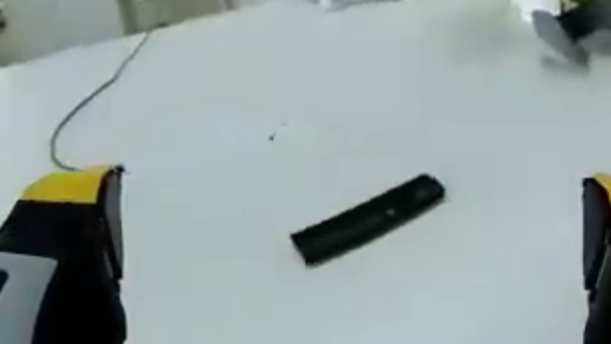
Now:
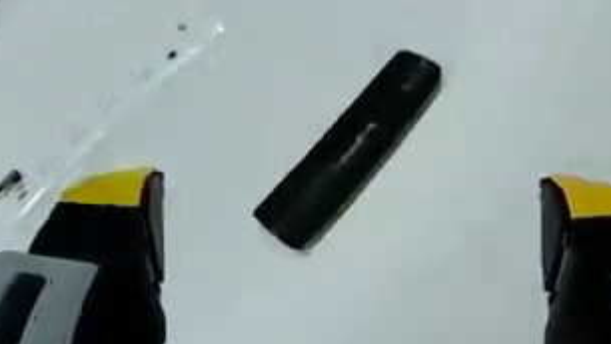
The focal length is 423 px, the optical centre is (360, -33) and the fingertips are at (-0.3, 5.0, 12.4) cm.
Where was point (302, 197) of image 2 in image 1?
[326, 236]
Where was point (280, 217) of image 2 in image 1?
[307, 243]
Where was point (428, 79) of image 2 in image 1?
[435, 194]
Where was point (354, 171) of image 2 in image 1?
[365, 232]
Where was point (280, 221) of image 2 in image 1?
[306, 245]
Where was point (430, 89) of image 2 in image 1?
[434, 199]
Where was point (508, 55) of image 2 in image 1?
[497, 192]
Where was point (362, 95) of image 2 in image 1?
[387, 192]
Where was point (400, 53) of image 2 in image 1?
[422, 175]
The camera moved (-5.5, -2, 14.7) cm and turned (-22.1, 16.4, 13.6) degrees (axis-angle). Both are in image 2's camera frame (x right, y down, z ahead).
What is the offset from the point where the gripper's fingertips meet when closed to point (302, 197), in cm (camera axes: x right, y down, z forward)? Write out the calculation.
Match in image 1: (326, 236)
Lens distortion: too large to triangulate
Depth by eye ~ 22.0 cm
Right of the camera ~ -3.4 cm
Down from the camera ~ 13.4 cm
Offset = (right, down, depth) - fingertips = (-3.4, 13.4, 22.0) - (-0.3, 5.0, 12.4) = (-3.1, 8.4, 9.6) cm
Between the fingers? no
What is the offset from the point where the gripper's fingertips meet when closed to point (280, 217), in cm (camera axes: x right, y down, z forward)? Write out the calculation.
Match in image 1: (307, 243)
Lens distortion: too large to triangulate
Depth by eye ~ 21.0 cm
Right of the camera ~ -4.6 cm
Down from the camera ~ 14.3 cm
Offset = (right, down, depth) - fingertips = (-4.6, 14.3, 21.0) - (-0.3, 5.0, 12.4) = (-4.3, 9.3, 8.6) cm
Between the fingers? no
